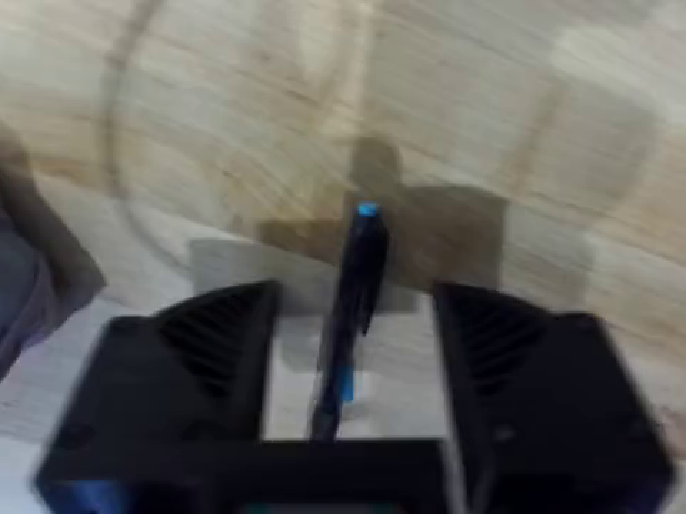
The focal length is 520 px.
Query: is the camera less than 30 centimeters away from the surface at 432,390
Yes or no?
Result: Yes
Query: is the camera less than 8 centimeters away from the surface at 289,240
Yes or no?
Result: No
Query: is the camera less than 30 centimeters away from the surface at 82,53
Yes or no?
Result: Yes
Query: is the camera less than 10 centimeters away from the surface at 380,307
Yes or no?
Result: No
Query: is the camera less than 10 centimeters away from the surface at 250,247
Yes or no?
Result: No
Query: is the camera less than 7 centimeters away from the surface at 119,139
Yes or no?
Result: No
